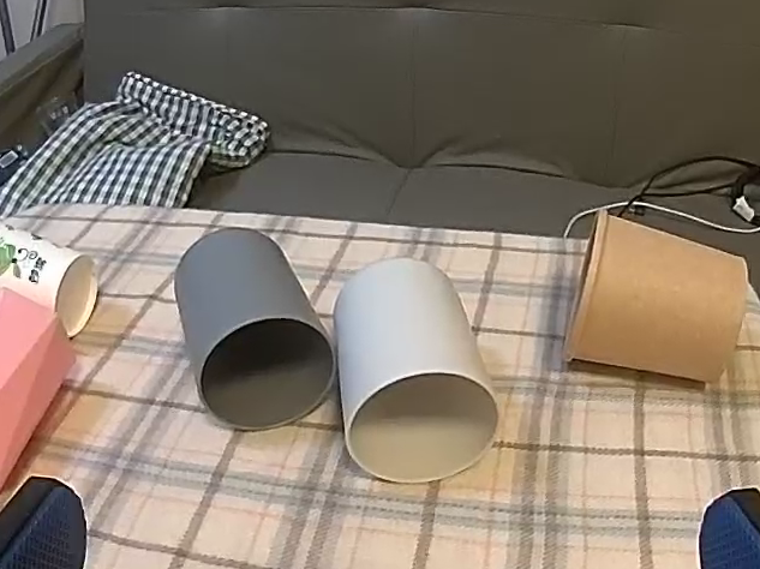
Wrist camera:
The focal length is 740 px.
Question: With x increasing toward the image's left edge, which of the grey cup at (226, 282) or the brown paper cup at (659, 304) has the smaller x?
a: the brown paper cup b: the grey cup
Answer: a

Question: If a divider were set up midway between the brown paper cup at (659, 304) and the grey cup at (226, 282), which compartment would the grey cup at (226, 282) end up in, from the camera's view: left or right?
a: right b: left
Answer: b

